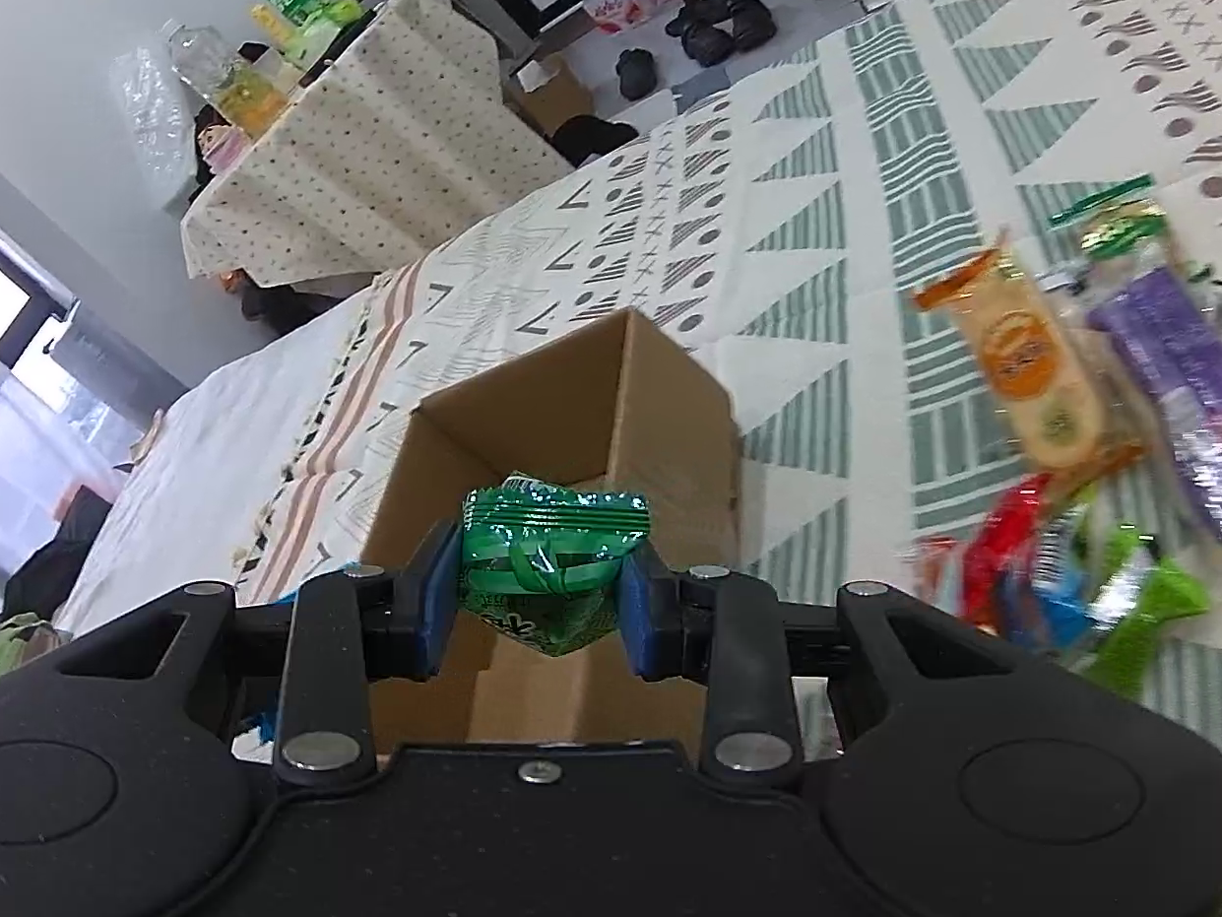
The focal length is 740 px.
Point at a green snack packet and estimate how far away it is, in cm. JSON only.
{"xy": [544, 551], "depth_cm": 12.2}
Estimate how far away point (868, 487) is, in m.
0.291
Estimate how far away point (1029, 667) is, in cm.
6.1
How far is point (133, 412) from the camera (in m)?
2.326
